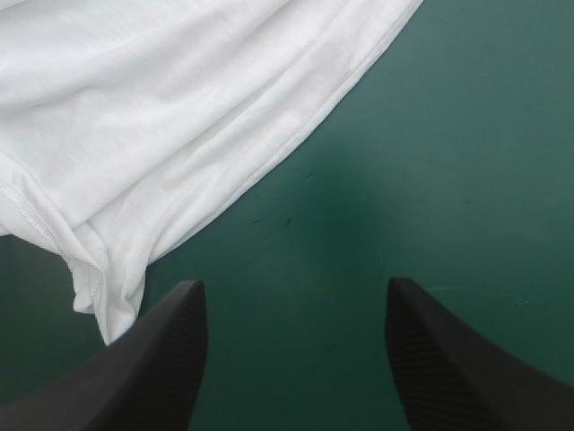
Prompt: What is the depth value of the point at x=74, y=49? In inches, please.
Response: Approximately 10.2 inches.

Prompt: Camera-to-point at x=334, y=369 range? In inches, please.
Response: Approximately 10.7 inches.

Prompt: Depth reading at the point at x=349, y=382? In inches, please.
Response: Approximately 10.7 inches.

